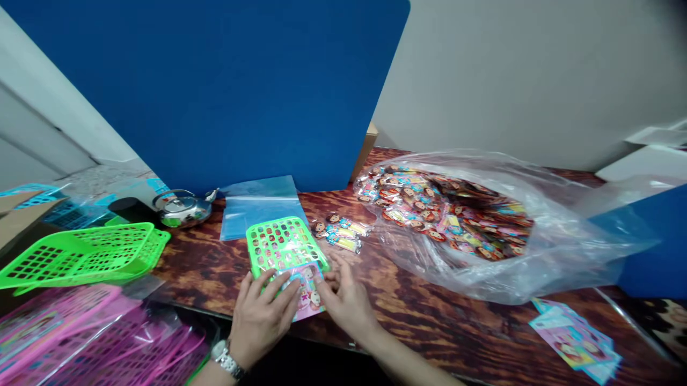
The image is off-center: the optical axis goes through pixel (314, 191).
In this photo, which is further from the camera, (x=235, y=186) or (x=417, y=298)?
(x=235, y=186)

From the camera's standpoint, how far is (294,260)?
353mm

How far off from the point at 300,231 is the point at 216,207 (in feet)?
1.158

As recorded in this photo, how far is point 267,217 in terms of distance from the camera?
55.3cm

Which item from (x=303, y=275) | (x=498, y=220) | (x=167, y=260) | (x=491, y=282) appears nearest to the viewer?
(x=303, y=275)

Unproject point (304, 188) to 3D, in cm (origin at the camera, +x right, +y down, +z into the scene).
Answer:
(-4.1, -1.8, 66.5)

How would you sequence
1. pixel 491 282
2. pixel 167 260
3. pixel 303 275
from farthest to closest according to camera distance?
1. pixel 167 260
2. pixel 491 282
3. pixel 303 275

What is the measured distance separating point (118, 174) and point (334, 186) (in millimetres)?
2118

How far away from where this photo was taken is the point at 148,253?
39.1cm

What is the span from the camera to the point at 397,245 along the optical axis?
497 millimetres

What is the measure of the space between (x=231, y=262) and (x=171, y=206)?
26.4cm

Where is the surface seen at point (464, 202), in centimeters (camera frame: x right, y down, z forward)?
(54.0, 5.2, 61.2)

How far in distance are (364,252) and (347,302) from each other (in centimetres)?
24.4

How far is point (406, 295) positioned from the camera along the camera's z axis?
15.49 inches

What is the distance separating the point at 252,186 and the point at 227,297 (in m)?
0.408

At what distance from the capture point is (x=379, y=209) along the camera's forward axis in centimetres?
62.0

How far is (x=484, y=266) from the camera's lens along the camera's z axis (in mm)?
363

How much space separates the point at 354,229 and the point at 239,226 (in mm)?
353

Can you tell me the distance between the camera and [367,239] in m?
0.506

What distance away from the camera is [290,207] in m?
0.600

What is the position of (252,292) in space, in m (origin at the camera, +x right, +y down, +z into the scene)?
(-0.100, 0.214, 0.271)

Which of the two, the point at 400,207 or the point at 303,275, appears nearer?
the point at 303,275

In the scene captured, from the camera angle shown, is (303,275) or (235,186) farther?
(235,186)
